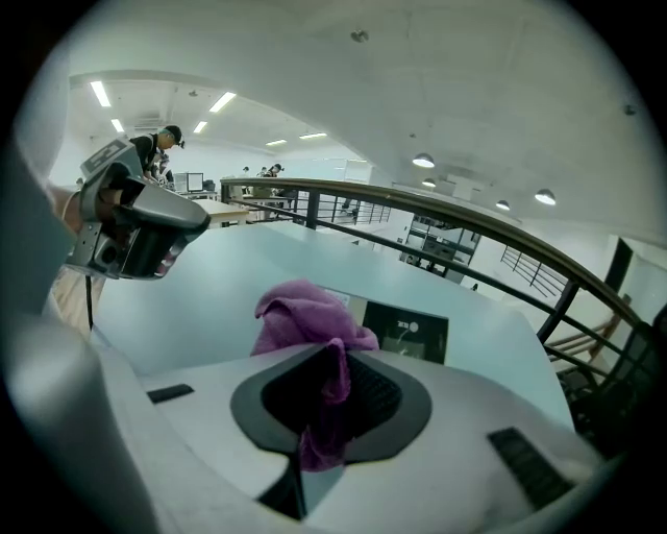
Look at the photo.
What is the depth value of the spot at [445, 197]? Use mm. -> 4773
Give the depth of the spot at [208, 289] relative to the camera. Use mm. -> 263
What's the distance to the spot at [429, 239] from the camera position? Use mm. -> 6130
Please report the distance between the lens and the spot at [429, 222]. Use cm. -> 607.1
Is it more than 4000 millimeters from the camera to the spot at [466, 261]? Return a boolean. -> True
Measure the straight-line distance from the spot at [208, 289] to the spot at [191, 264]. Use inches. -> 5.4
